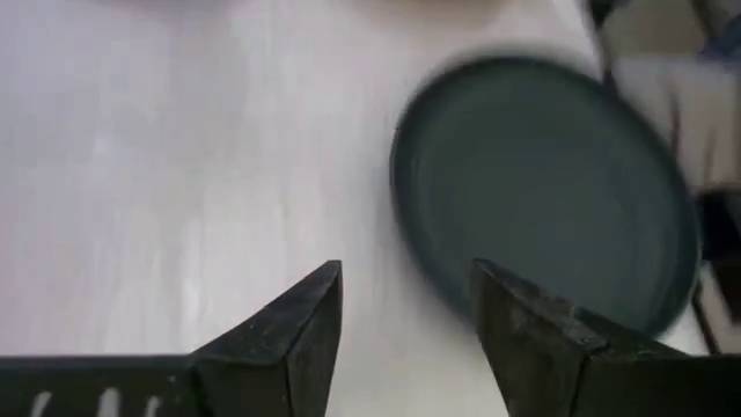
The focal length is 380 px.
Input: Moving forward 20 cm along where it's aimed, does the hand stay short of the dark plate near (538, 185)? True or false?
Output: false
Input: How far left or right should I steer the arm to line up with the dark plate near (538, 185)?
Output: 9.6 cm right
